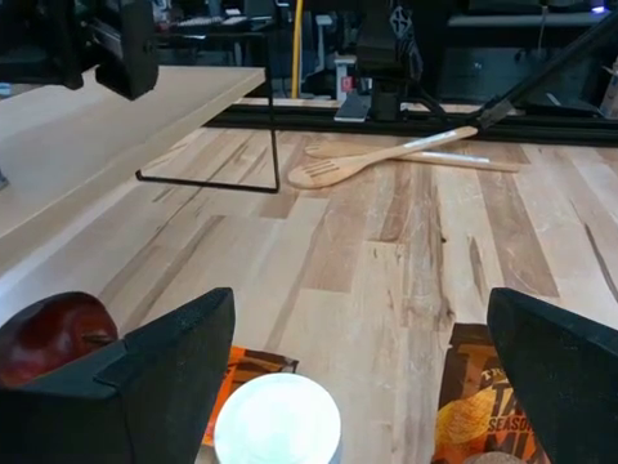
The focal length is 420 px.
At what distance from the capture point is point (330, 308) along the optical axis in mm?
345

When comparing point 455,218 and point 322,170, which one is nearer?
point 455,218

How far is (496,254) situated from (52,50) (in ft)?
1.251

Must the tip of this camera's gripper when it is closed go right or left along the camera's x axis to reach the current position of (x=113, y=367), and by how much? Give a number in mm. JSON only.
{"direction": "left", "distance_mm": 42}

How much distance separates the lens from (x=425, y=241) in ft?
1.384

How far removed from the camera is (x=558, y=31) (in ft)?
2.913

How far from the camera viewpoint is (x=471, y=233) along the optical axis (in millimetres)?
433

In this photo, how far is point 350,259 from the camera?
0.400 meters

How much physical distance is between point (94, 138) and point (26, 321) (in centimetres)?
12.4

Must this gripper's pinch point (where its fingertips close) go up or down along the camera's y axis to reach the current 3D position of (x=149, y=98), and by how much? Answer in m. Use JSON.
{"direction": "up", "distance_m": 0.134}

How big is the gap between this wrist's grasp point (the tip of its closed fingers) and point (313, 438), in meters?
0.059

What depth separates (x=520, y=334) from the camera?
89 mm

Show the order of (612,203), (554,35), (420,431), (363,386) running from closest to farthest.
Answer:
(420,431) → (363,386) → (612,203) → (554,35)

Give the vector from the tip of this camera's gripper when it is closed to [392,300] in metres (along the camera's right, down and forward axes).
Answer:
(0.059, 0.038, 0.242)

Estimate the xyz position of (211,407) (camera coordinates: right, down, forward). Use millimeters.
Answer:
(-22, 39, 92)

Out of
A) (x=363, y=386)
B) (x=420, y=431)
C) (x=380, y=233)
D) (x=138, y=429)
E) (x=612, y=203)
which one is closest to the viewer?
(x=138, y=429)

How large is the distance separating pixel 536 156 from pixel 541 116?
0.125m

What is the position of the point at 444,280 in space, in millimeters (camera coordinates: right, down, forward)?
(121, 43, 370)

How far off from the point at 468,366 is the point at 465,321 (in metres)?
0.165

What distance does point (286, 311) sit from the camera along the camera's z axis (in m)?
0.344

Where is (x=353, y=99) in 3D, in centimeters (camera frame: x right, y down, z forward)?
(8.1, -23.8, 75.3)

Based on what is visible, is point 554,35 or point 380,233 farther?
point 554,35

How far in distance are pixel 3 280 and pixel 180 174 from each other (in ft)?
0.814

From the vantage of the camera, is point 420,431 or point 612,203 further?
point 612,203

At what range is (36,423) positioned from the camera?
0.044 m

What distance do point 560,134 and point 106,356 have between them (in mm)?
717

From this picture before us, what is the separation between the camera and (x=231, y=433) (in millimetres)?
141
